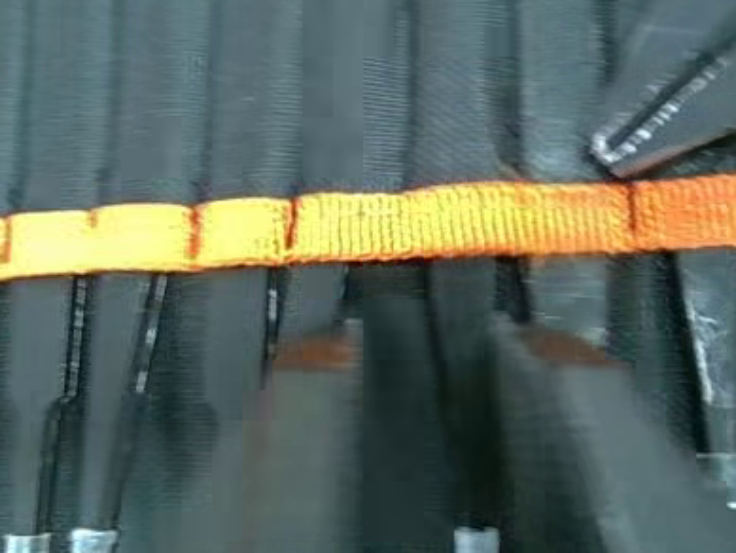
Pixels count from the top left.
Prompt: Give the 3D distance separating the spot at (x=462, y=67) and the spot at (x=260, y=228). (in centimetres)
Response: 3.8 cm

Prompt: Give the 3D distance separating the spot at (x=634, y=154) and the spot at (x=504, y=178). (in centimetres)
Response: 1.8 cm

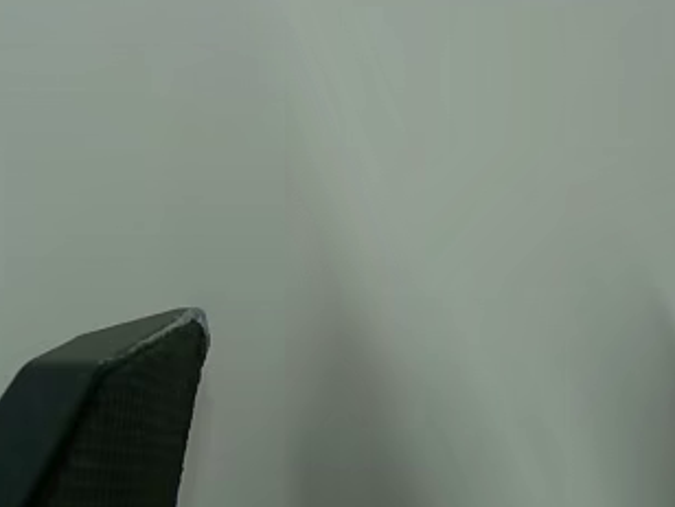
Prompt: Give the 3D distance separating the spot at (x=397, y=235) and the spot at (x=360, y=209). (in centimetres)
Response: 0.8 cm

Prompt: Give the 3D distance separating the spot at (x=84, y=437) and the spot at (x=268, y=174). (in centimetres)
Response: 8.0 cm

